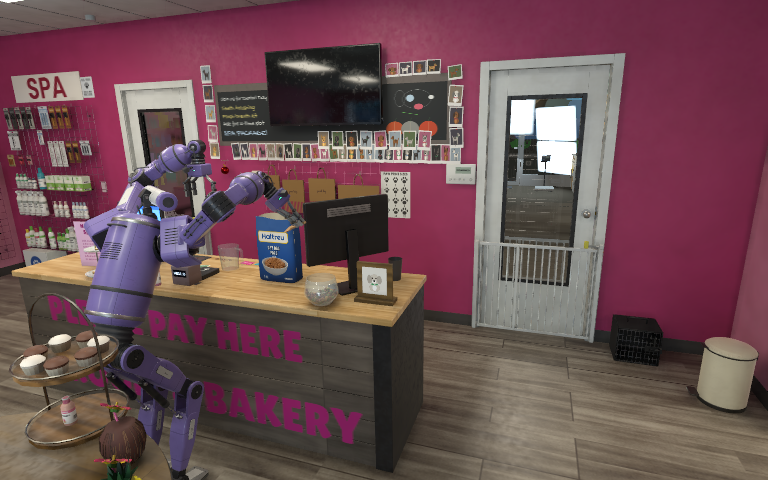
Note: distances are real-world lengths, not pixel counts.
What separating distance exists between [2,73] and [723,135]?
6731 millimetres

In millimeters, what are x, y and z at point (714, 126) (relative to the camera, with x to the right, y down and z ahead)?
(2141, -735, 2879)

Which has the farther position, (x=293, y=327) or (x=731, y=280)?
(x=731, y=280)

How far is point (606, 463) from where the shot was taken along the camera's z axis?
2.222 metres

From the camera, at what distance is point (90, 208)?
16.038ft

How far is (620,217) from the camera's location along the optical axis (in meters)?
3.188

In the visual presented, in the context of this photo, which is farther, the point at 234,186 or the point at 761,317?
the point at 761,317

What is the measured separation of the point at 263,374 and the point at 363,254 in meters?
0.813

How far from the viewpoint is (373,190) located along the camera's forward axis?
3672 mm

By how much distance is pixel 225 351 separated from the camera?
2.365 meters

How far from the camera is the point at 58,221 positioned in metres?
5.105

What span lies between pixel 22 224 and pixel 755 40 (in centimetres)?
716.7

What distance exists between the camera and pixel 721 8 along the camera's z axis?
2724mm

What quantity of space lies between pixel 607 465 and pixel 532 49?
103.02 inches

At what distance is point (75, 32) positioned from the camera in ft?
14.344

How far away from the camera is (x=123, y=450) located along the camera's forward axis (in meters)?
1.188

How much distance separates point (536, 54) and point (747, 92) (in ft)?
4.288

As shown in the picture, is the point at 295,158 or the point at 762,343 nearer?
the point at 762,343

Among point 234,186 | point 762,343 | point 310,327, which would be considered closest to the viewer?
point 234,186

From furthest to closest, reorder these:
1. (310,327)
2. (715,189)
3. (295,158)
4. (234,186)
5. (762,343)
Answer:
(295,158), (715,189), (762,343), (310,327), (234,186)

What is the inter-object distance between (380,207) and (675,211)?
7.051ft

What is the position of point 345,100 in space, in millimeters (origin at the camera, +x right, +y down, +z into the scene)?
(-306, -1108, 3528)

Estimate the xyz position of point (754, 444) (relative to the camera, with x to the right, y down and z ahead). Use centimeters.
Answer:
(194.6, 107.4, 233.3)
